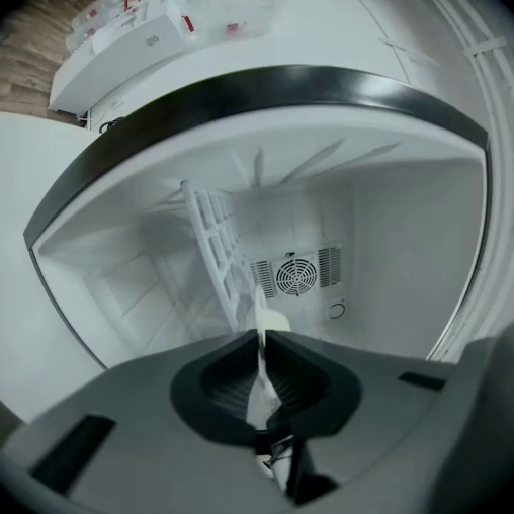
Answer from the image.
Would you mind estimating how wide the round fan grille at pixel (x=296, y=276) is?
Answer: 8.0 cm
